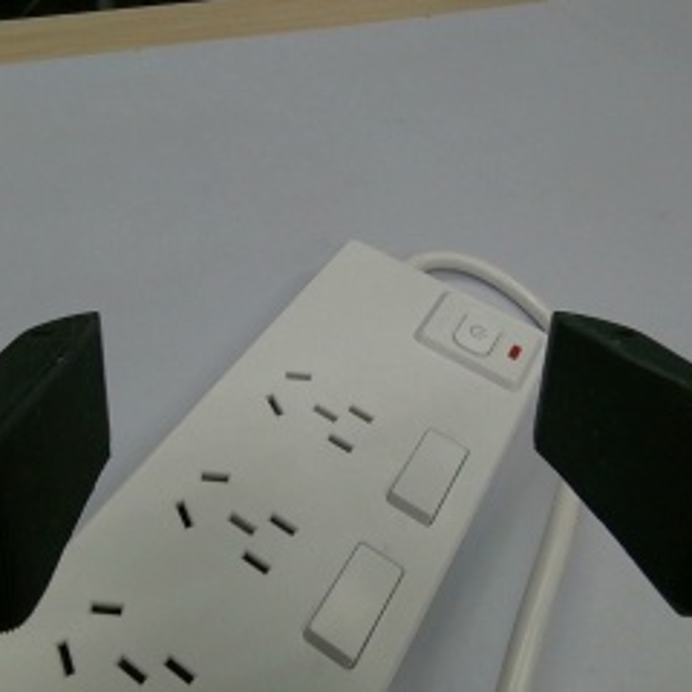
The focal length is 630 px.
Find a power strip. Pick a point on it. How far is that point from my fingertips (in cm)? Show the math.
Where the fingertips would meet: at (338, 357), depth ≈ 11.2 cm
Power strip: at (249, 575), depth ≈ 16.3 cm
Ahead = object depth - fingertip depth = 16.3 - 11.2 = 5.1 cm
Right of the fingertips ≈ -1.9 cm
Down from the fingertips ≈ 5.8 cm
Distance = sqrt(ahead^2 + right^2 + down^2) = sqrt(5.1^2 + (-1.9)^2 + 5.8^2) = 8.0 cm
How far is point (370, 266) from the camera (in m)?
0.24
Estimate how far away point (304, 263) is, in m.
0.27
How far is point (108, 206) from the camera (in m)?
0.29
